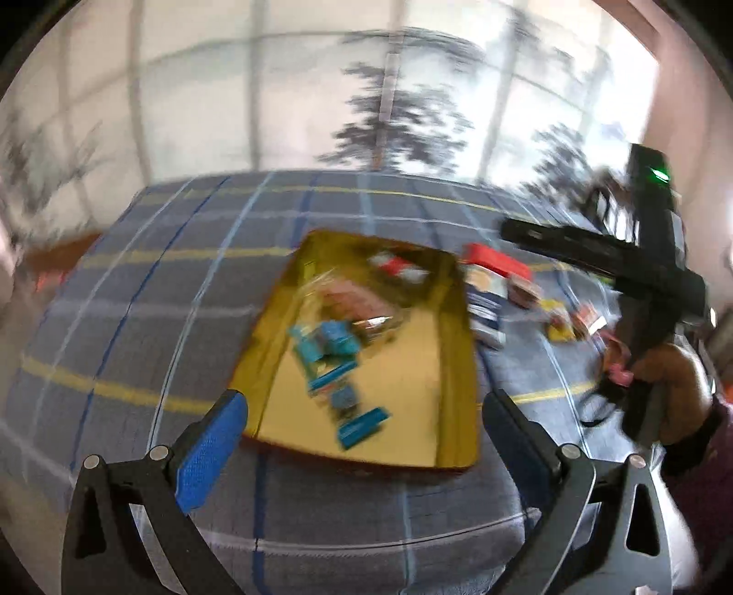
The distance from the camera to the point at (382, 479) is 0.187 meters.
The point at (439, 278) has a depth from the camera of 0.335 meters.
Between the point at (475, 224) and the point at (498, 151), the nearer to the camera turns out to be the point at (475, 224).
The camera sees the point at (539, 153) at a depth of 1.008 meters.
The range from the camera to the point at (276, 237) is 0.385 meters.
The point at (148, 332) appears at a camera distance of 0.247 meters.
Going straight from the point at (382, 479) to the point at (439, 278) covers 0.236 meters.
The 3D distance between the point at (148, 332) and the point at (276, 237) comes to 0.221 meters.
